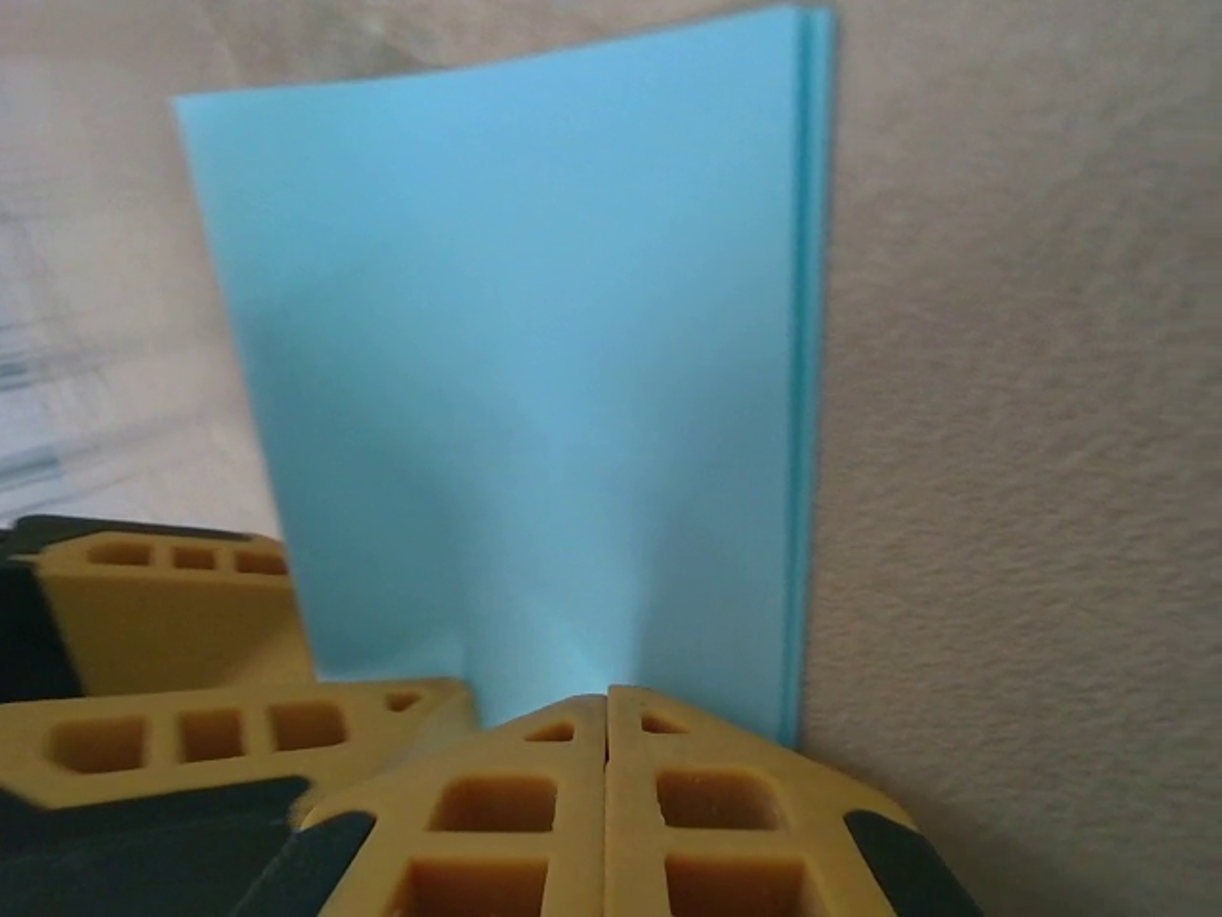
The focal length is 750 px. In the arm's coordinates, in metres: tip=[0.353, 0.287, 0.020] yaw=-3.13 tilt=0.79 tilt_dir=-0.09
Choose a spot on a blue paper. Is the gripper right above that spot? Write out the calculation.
Blue paper: at (520, 285)
Where the gripper would land: (641, 705)
Gap right in the image ≈ -0.014 m
Gap up in the image ≈ 0.053 m
Image right, in the arm's axes = (cos(yaw), sin(yaw)) = (cos(-3.13), sin(-3.13)) = (-1.000, -0.012)
Image up, in the arm's axes = (-sin(yaw), cos(yaw)) = (0.012, -1.000)
Move = gap right * image right + gap up * image up = -0.014 * (-1.000, -0.012) + 0.053 * (0.012, -1.000) = (0.015, -0.053) m
Target = tip + move = (0.353, 0.287) + (0.015, -0.053) = (0.368, 0.234) m
Length of the move = sqrt(0.015^2 + (-0.053)^2) = 0.055 m
Lined up (within 0.02 m)? 0.055 >= 0.02, so no
